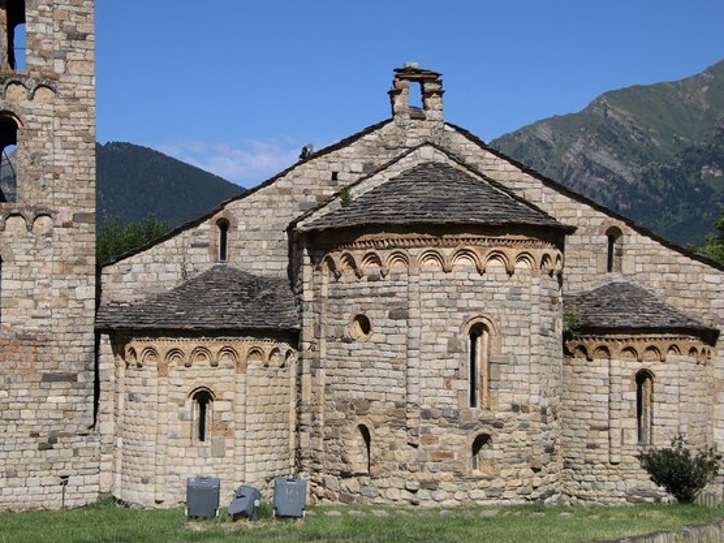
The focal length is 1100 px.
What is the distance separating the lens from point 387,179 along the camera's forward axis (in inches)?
943

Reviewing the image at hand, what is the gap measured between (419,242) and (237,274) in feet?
17.4

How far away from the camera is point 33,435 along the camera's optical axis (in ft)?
76.6

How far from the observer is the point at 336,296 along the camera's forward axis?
22.4 m

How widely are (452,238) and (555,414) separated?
4292mm

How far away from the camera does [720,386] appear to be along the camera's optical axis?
80.4 ft

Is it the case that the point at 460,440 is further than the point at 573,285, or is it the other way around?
the point at 573,285

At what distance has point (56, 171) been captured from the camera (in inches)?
944

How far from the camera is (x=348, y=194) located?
23504 mm

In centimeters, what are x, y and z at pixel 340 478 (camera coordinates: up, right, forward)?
(-415, -43, 2208)

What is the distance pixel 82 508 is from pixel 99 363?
3.07 m

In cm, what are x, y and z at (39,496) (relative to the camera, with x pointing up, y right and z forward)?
(-476, -680, 2335)

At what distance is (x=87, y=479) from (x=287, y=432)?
442 centimetres

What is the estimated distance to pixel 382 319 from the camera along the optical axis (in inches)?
846

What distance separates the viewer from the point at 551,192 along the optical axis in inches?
1001

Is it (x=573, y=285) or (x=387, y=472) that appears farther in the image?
(x=573, y=285)

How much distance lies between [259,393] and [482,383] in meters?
4.83

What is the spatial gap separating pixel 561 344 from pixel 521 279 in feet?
7.29

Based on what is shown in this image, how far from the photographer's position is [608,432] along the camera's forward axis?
23.7 meters

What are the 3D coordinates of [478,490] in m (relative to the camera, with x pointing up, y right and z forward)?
(-4.18, 2.22, 21.03)
